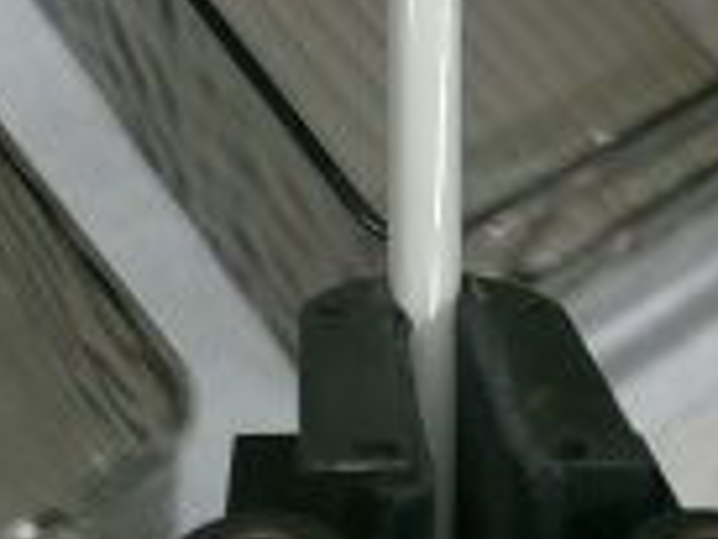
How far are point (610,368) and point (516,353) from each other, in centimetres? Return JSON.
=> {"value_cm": 18.2}
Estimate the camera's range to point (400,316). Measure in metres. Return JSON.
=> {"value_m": 0.096}
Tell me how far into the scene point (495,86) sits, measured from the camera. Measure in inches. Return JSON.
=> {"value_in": 11.7}
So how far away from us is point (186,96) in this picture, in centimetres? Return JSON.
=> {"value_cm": 22.8}
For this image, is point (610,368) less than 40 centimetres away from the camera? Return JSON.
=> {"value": true}
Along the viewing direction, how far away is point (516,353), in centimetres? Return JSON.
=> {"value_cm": 8.7}
